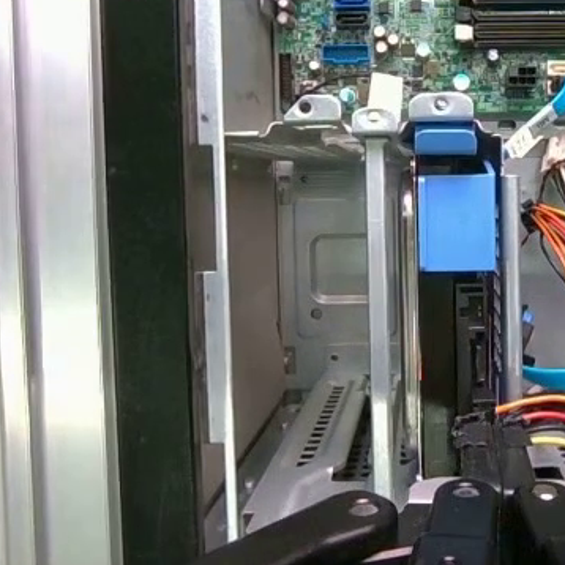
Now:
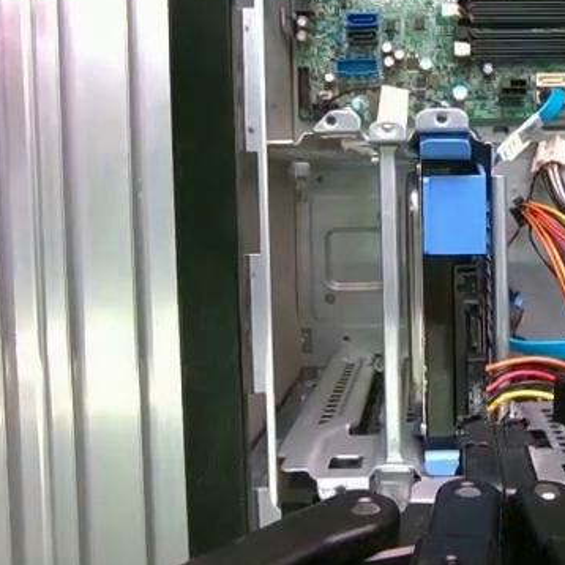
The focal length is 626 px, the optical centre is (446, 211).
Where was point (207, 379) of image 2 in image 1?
[149, 428]
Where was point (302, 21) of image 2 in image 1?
[283, 1]
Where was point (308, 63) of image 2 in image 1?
[291, 49]
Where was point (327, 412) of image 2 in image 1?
[308, 451]
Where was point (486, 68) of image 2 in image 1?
[491, 55]
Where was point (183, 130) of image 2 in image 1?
[118, 118]
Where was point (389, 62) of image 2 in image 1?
[381, 48]
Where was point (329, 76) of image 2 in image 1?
[313, 64]
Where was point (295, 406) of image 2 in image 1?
[276, 436]
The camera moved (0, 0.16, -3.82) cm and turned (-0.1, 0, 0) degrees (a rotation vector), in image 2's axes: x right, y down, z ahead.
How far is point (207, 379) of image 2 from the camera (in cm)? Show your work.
Same point in image 1: (149, 428)
Lens distortion: small
With the camera's turn undone = (149, 428) rotated by (0.1, 0, 0) degrees = (149, 427)
Parallax in x = 149 - 207 = -58 px
Pixels from centre = 149 - 446 = -297 px
Depth = (focal length × move right - pixels from centre × move ahead) / parallax = (626 × 0 - (-297) × (-3.82)) / (-58) = (0 - 1134.54) / (-58) = -1134.54 / (-58) = 19.6 cm
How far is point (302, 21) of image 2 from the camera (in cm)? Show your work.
Same point in image 1: (283, 1)
Lens distortion: small
With the camera's turn undone = (283, 1) rotated by (0.1, 0, 0) degrees = (283, 0)
Parallax in y = 0 - 21 = -21 px
Pixels from centre = 0 - 211 = -211 px
Depth = (focal length × move down - pixels from centre × move ahead) / parallax = (626 × 0.16 - (-211) × (-3.82)) / (-21) = (100.16 - 806.02) / (-21) = -705.86 / (-21) = 33.6 cm
